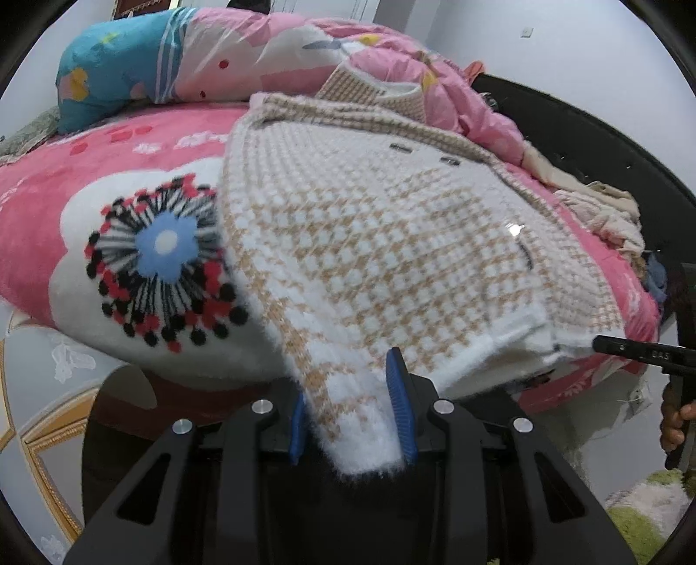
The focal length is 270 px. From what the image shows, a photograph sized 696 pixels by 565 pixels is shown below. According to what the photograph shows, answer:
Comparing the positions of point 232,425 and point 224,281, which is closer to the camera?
point 232,425

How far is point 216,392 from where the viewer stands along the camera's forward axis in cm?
16.4

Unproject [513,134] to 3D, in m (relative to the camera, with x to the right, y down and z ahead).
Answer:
(0.495, -0.474, 0.584)

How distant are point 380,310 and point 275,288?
0.058 m

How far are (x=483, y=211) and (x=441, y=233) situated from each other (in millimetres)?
47

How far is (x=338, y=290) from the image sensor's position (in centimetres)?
13.7

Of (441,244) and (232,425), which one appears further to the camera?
(441,244)

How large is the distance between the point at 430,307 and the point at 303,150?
0.563ft

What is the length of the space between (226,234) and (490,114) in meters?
0.754

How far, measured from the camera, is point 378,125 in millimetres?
322

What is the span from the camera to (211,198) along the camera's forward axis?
0.500 ft

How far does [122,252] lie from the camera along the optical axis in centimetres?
12.0

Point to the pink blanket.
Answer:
(39, 226)

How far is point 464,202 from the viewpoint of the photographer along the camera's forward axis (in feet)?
0.588

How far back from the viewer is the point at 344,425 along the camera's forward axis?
8.4cm

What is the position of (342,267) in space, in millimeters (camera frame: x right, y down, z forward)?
(-3, -13, 142)

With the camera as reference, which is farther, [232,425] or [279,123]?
[279,123]

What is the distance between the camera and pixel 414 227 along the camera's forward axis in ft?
0.528

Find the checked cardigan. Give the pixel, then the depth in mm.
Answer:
(383, 244), 151 mm
